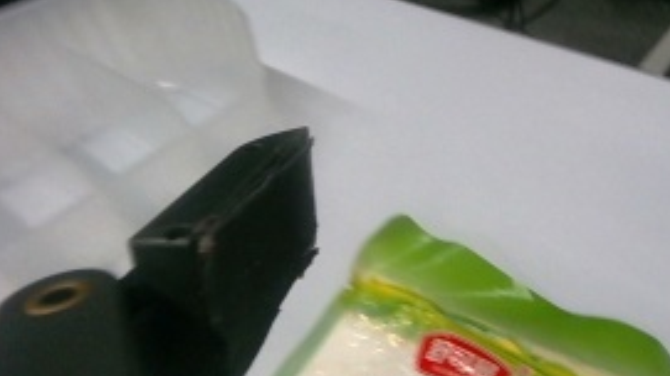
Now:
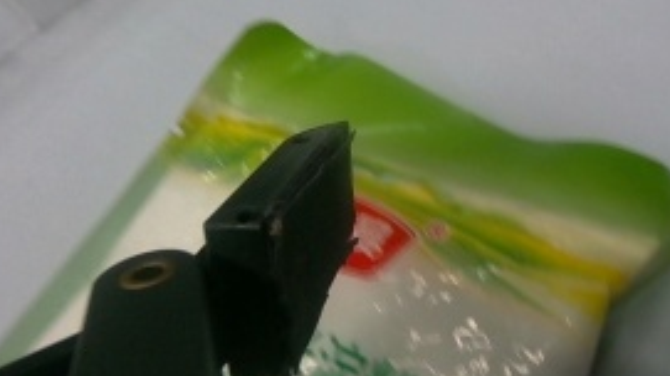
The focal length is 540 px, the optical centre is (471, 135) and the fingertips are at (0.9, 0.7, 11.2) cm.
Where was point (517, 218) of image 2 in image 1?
[570, 367]
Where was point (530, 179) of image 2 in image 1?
[576, 342]
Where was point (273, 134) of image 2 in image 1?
[410, 295]
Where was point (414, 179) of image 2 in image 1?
[506, 336]
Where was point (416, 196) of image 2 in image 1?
[510, 348]
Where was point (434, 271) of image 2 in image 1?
out of view
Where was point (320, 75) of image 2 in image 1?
[434, 255]
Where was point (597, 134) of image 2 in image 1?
[613, 313]
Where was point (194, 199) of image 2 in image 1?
[364, 337]
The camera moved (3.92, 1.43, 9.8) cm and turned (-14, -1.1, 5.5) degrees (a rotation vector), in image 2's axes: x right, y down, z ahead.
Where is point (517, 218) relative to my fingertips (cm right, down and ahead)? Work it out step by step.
In image 1: (570, 367)
Lens distortion: small
With the camera's turn undone = (570, 367) rotated by (14, 1.1, -5.5) degrees = (588, 214)
Parallax in x = 588 - 517 = 71 px
Pixels from centre = 588 - 471 = 117 px
Depth = (focal length · move right - pixels from centre · move ahead) / parallax = (540 · 3.92 - 117 · 9.8) / 71 = (2116.8 - 1146.6) / 71 = 970.2 / 71 = 13.7 cm
Right of the camera = (x - centre x) · depth / focal length = (517 - 471) · 13.7 / 540 = 1.2 cm
Down from the camera = (y - centre y) · depth / focal length = (218 - 135) · 13.7 / 540 = 2.1 cm
From the fingertips = (right, down, depth) - fingertips = (1.2, 2.1, 13.7) - (0.9, 0.7, 11.2) = (0.3, 1.4, 2.5) cm
Between the fingers? no
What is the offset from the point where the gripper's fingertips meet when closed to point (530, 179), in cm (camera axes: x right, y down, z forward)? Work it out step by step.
In image 1: (576, 342)
Lens distortion: small
With the camera's turn undone = (576, 342) rotated by (14, 1.1, -5.5) degrees = (593, 191)
Parallax in x = 593 - 530 = 63 px
Pixels from centre = 593 - 471 = 122 px
Depth = (focal length · move right - pixels from centre · move ahead) / parallax = (540 · 3.92 - 122 · 9.8) / 63 = (2116.8 - 1195.6) / 63 = 921.2 / 63 = 14.6 cm
Right of the camera = (x - centre x) · depth / focal length = (530 - 471) · 14.6 / 540 = 1.6 cm
Down from the camera = (y - centre y) · depth / focal length = (179 - 135) · 14.6 / 540 = 1.2 cm
From the fingertips = (right, down, depth) - fingertips = (1.6, 1.2, 14.6) - (0.9, 0.7, 11.2) = (0.7, 0.5, 3.4) cm
Between the fingers? no
